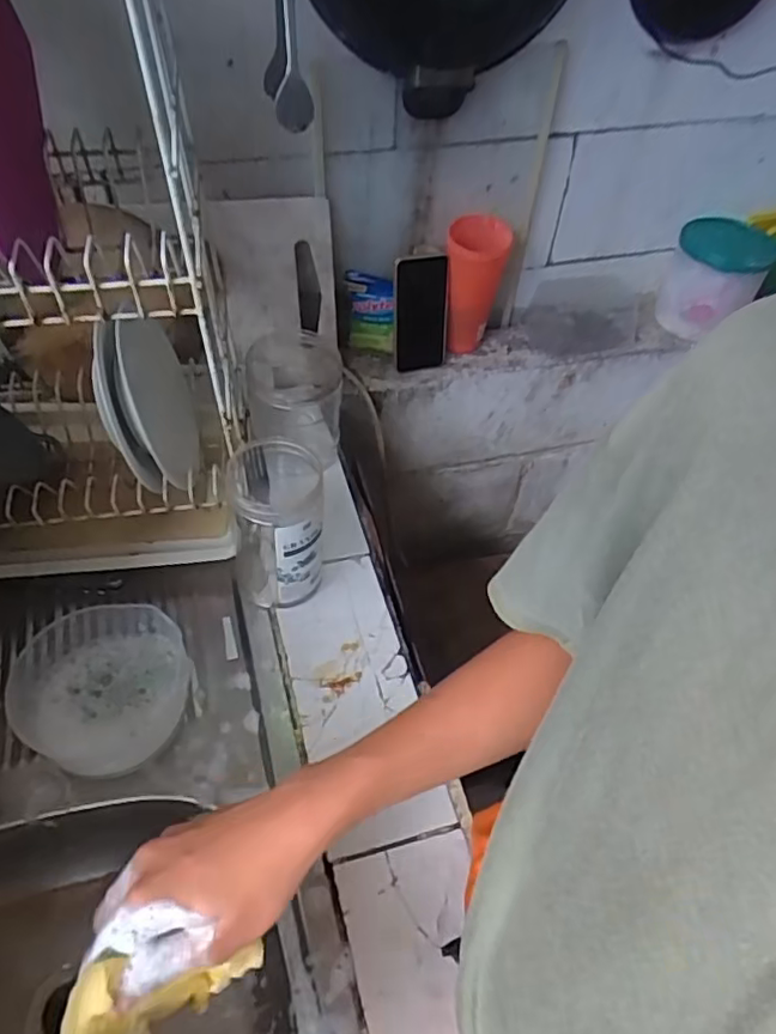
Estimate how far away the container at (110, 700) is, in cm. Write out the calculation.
Edge pixels: (5, 687), (191, 687)
True span parallel to the image plane ≈ 17.2 cm
Span in pixels = 191 - 5 = 186 px
Focal length ≈ 670 px
Distance = focal length * true span / span in pixels = 670 * 17.2 / 186 = 62.0 cm
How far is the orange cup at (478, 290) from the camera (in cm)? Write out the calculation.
Edge pixels: (471, 213), (471, 353)
True span parallel to the image plane ≈ 20.6 cm
Span in pixels = 353 - 213 = 140 px
Distance = focal length * true span / span in pixels = 670 * 20.6 / 140 = 98.6 cm
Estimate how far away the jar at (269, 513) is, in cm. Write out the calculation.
Edge pixels: (275, 439), (275, 607)
True span parallel to the image plane ≈ 17.0 cm
Span in pixels = 607 - 439 = 168 px
Distance = focal length * true span / span in pixels = 670 * 17.0 / 168 = 67.8 cm
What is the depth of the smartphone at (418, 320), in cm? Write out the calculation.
Edge pixels: (421, 253), (421, 370)
True span parallel to the image plane ≈ 16.8 cm
Span in pixels = 370 - 253 = 117 px
Distance = focal length * true span / span in pixels = 670 * 16.8 / 117 = 96.2 cm
